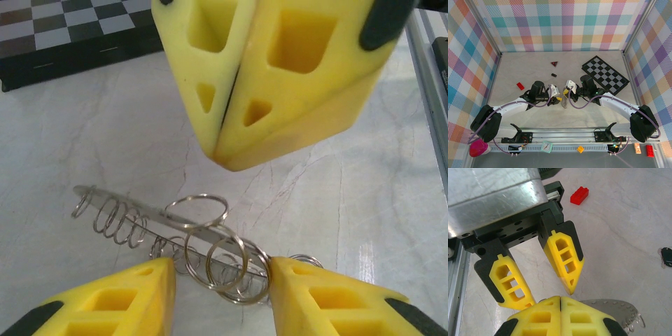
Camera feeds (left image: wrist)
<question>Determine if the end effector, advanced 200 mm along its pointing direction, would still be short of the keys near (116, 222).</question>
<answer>No.</answer>
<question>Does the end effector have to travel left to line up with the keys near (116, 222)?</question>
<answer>Yes.</answer>
